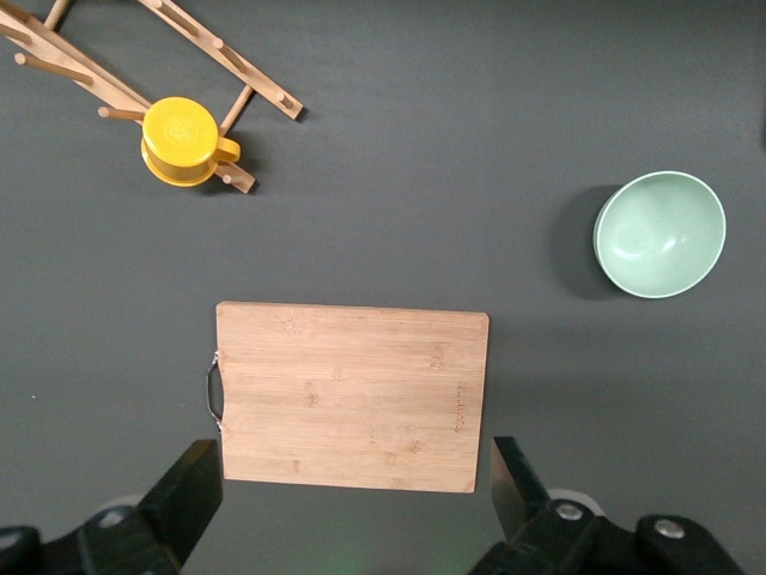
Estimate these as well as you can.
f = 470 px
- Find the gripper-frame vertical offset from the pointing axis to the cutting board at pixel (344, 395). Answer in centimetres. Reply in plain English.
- In the gripper's own frame, the vertical correction needed to align with the cutting board at pixel (344, 395) is 10.3 cm down.
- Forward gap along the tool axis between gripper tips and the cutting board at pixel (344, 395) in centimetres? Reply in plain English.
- The gripper's remaining advance to be level with the cutting board is 40.7 cm.
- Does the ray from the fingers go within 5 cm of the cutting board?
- No
